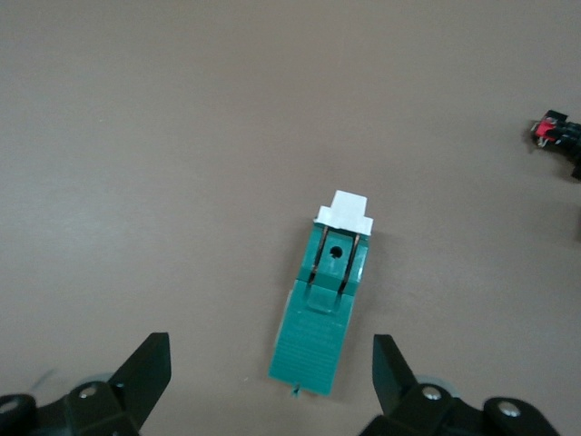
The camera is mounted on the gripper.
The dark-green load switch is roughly 4.3 centimetres across.
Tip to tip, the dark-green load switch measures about 14.1 centimetres.
